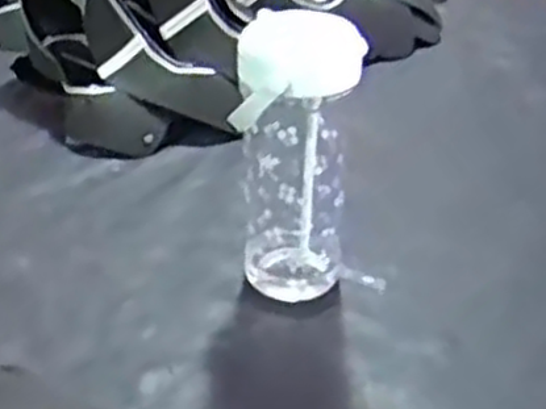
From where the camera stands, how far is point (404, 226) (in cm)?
80.5

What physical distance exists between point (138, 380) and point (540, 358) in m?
0.286

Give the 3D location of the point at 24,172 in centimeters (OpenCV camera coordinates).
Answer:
(-24.5, -3.1, 92.9)

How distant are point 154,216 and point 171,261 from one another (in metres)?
0.069

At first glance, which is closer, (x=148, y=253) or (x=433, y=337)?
(x=433, y=337)

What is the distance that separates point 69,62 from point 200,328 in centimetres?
46.4

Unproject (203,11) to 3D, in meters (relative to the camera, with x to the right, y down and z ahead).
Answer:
(-0.077, -0.211, 1.047)

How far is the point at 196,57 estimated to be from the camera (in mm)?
1063

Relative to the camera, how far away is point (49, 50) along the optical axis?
1.056m

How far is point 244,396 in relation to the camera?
2.117 feet

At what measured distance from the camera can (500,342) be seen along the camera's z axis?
71.0cm

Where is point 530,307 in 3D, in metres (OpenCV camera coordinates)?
(0.197, 0.079, 0.746)

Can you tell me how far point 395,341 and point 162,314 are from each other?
17.9 centimetres

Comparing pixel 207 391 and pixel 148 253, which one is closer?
pixel 207 391

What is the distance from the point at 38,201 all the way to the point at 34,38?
268 mm

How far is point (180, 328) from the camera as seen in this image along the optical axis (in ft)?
2.351

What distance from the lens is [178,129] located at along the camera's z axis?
982mm

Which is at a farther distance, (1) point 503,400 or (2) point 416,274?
(2) point 416,274

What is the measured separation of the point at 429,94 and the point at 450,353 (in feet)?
1.840

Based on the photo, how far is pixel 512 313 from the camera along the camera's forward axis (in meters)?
0.739

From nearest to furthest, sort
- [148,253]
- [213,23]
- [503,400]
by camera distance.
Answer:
[503,400] → [148,253] → [213,23]

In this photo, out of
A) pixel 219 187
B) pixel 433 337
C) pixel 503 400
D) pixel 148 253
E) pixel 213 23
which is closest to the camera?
pixel 503 400

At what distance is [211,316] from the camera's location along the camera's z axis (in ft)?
2.386
